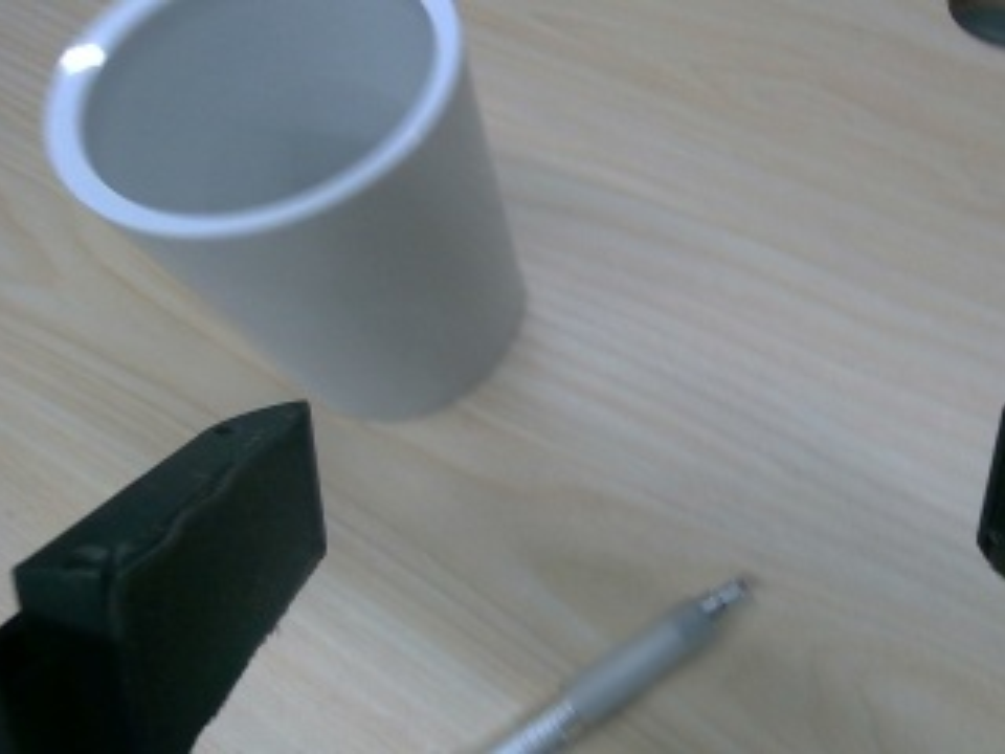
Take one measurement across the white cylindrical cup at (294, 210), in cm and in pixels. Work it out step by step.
Actual span ≈ 8.7 cm
Edges: (89, 210), (504, 210)
Apparent span = 504 - 89 = 415 px
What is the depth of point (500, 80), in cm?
26.7
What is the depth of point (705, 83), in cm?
25.9
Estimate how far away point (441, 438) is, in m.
0.20
